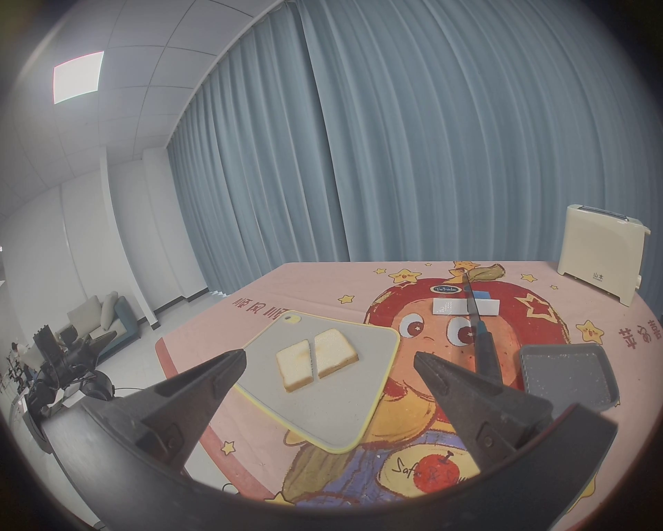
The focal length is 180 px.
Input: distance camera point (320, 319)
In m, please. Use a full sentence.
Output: Point (320, 319) lies at roughly 0.343 m from the camera.
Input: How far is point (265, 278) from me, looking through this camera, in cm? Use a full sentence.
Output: From the lens, point (265, 278) is about 65.0 cm away.
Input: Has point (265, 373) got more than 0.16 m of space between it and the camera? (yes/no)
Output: Yes.
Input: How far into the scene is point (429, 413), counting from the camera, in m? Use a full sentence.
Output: From the lens, point (429, 413) is about 0.141 m away.
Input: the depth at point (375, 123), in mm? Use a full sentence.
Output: From the viewpoint of this photo, point (375, 123) is 798 mm away.
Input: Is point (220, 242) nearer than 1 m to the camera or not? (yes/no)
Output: No.
